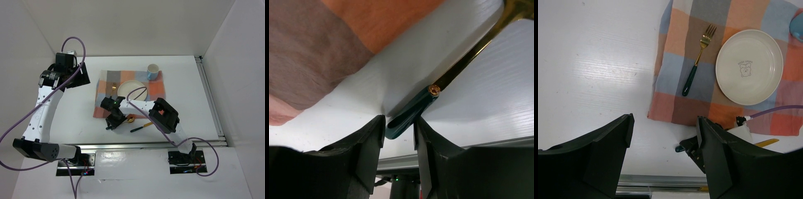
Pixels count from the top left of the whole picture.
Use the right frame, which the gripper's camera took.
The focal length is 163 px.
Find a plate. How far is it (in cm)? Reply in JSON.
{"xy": [749, 66], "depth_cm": 45.1}
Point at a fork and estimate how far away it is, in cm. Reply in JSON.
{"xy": [691, 78], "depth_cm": 42.6}
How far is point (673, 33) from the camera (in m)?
0.390
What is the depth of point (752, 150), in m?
0.072
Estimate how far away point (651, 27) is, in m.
0.397
